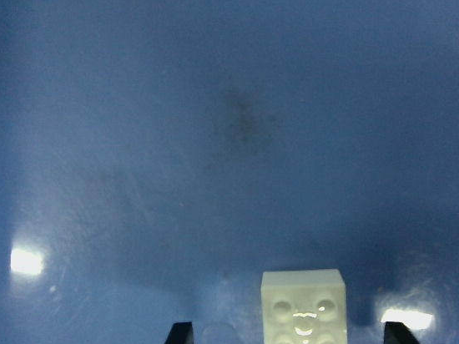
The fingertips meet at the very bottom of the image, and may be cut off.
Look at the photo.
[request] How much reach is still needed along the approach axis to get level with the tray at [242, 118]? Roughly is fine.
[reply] 1 cm
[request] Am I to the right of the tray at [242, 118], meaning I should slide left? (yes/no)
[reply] yes
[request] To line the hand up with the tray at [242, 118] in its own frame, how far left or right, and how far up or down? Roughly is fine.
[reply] left 2 cm, up 9 cm
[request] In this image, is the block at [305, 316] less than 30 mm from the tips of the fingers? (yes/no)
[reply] yes
